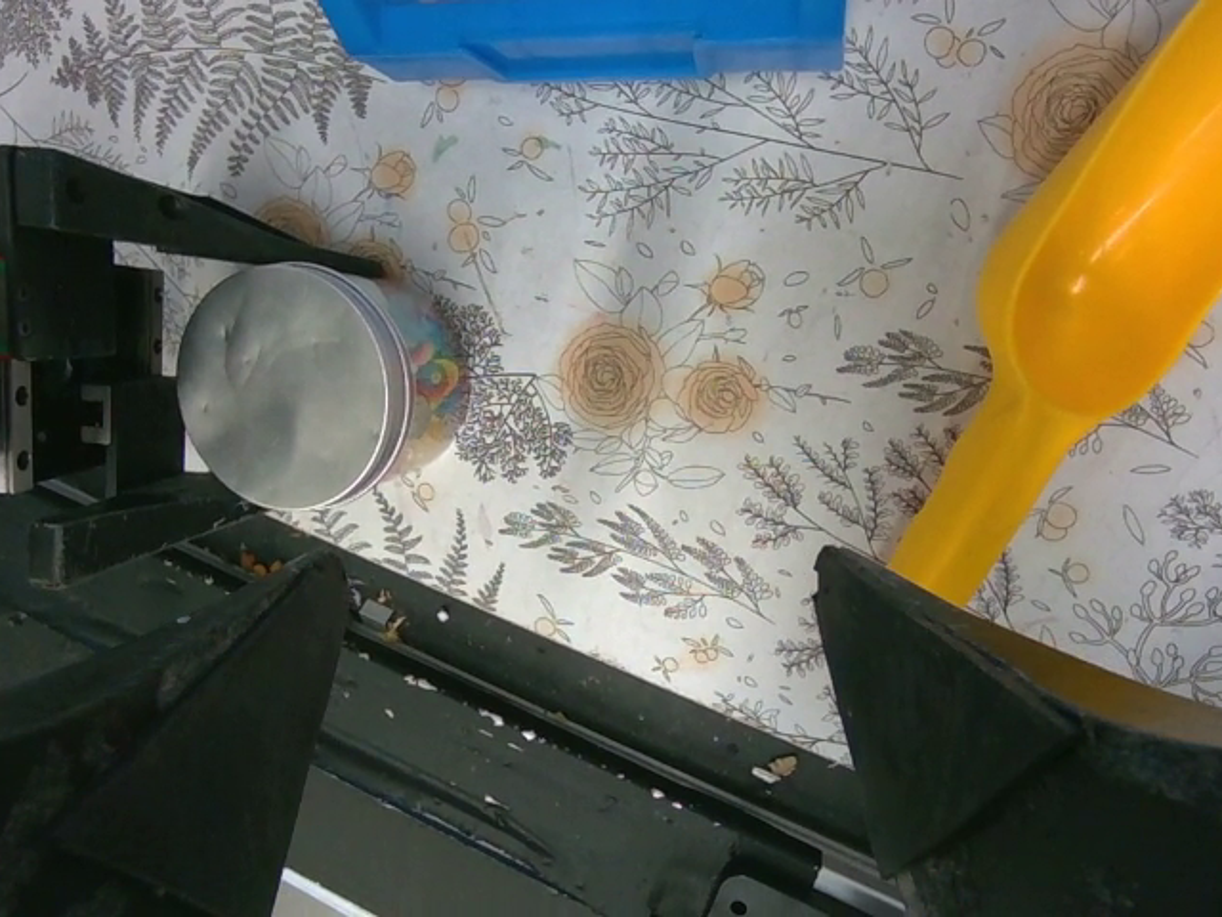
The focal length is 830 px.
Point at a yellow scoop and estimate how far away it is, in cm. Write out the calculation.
Location: (1140, 249)
Edge pixels: (1025, 206), (1192, 337)
Apparent size = sqrt((1192 - 1025)^2 + (337 - 206)^2) = 212 px
Actual size: about 6.2 cm
Depth = focal length * actual size / apparent size = 830 * 6.2 / 212 = 24.3 cm
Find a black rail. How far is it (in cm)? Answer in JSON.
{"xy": [682, 746], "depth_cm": 34.5}
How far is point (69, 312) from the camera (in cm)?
24.3
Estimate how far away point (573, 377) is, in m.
0.314
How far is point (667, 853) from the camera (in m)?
0.333
